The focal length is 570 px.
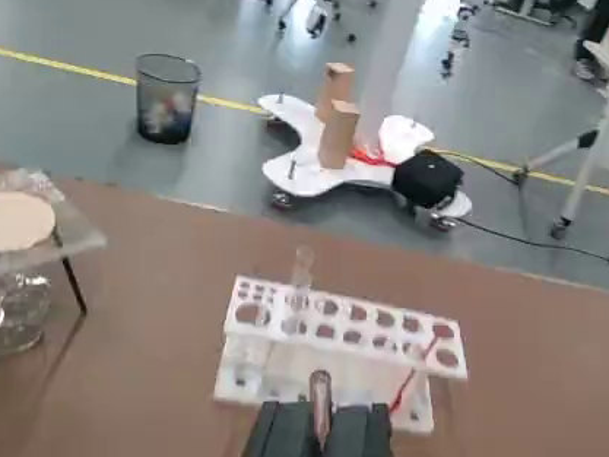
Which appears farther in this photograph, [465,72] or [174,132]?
[465,72]

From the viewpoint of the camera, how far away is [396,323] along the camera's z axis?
0.528 metres

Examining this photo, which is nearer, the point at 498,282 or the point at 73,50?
the point at 498,282

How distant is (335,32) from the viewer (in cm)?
408.8

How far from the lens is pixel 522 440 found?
22.37 inches

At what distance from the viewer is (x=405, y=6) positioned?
209.8 centimetres

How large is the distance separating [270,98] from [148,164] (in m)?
0.703

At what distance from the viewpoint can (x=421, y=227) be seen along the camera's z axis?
7.591 feet

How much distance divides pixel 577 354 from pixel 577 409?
98mm

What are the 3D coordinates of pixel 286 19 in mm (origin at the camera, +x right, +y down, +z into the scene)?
(-114, -1471, 4081)

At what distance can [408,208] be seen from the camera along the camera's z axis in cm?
241.1

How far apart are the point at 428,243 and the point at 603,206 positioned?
50.56 inches

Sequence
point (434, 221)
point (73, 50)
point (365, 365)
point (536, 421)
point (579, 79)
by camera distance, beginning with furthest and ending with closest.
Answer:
point (579, 79) → point (73, 50) → point (434, 221) → point (536, 421) → point (365, 365)

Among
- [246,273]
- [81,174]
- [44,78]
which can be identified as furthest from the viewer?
[44,78]

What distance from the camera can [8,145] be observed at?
7.021 feet

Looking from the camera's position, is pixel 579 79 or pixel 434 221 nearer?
pixel 434 221

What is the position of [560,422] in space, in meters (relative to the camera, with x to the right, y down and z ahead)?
(0.287, 0.218, 0.599)

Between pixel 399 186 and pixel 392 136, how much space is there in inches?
19.91

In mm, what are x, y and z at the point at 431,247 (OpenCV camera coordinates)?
(508, 76, 2217)

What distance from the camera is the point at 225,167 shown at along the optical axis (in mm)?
2340

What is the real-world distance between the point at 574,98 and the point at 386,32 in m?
2.777

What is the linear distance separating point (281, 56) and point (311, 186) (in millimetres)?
1629

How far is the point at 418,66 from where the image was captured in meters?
3.954
